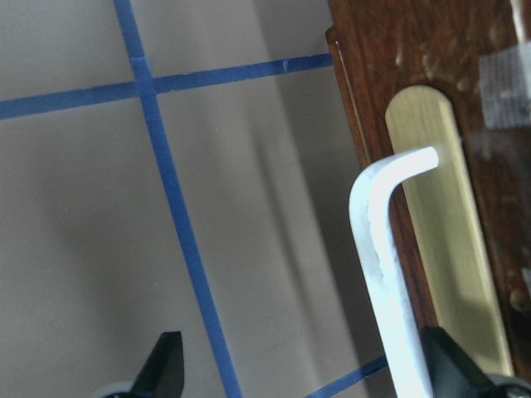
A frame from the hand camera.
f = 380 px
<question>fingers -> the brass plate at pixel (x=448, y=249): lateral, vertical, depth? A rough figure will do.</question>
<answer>62 mm right, 37 mm up and 2 mm forward</answer>
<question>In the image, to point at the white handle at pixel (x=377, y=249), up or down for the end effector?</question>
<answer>up</answer>
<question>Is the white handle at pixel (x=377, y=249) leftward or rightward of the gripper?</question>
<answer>right</answer>
